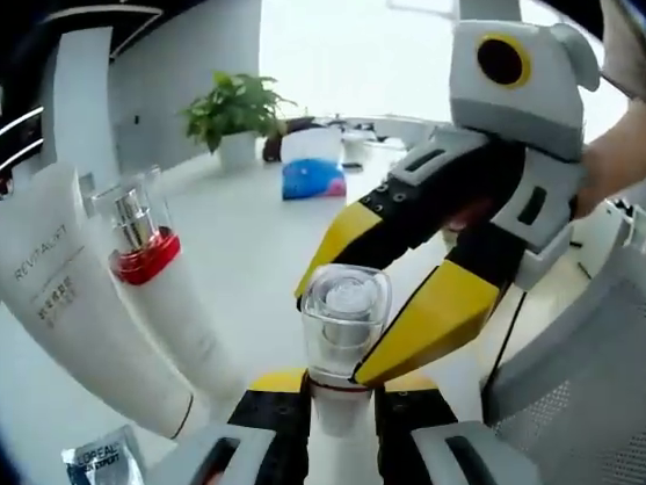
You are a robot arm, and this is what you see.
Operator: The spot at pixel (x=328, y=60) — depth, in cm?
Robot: 167.9 cm.
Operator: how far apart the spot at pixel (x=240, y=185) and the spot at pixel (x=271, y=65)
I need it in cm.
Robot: 184.3 cm.
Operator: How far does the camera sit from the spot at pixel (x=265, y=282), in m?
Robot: 0.274 m.
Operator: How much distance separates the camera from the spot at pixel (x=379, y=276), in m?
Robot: 0.083 m.
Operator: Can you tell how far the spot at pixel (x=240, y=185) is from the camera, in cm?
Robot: 61.3 cm.
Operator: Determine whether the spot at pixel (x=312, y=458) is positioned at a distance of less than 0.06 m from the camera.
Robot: No.
